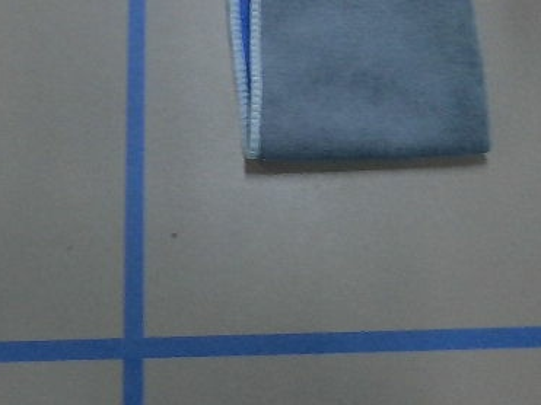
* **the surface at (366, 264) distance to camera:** 0.34 metres
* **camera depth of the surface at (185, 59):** 0.37 metres
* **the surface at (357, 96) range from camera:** 0.36 metres
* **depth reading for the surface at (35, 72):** 0.37 metres
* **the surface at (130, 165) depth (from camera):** 0.35 metres
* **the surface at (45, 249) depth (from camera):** 0.33 metres
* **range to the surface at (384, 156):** 0.35 metres
